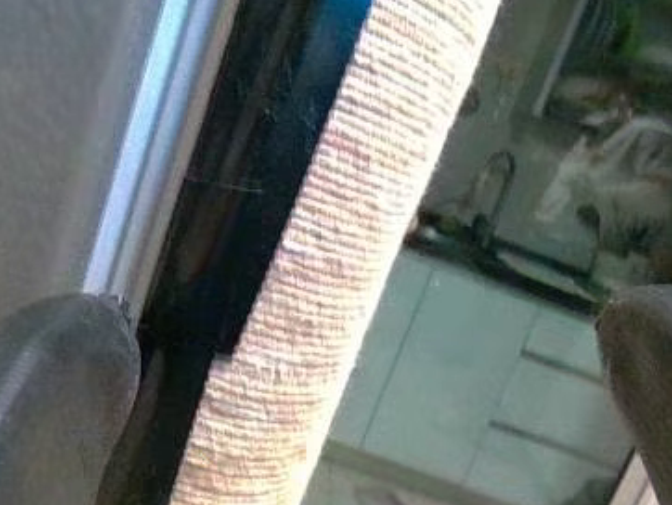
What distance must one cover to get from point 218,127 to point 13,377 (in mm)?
43

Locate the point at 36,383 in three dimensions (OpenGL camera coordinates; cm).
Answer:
(-2.8, -1.2, -6.9)

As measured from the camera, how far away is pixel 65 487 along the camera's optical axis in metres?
0.078

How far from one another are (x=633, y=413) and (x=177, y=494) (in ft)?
0.203

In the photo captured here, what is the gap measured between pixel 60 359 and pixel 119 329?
27 mm

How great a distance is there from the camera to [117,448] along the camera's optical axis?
0.337 feet

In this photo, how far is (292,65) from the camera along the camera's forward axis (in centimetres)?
9.5

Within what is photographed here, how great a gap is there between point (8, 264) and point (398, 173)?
0.192 ft

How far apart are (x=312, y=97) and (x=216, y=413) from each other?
0.045 meters

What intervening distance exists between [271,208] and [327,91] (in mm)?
17

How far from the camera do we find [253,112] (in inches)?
3.79

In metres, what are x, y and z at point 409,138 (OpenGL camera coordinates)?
(0.010, 0.016, -0.106)

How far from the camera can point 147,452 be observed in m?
0.103

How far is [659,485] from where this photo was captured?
0.089 metres

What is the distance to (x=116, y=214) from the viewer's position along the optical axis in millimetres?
104

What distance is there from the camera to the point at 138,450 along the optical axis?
10.3cm

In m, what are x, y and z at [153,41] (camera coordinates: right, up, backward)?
(-0.025, 0.029, -0.102)

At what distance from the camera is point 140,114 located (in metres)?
0.102
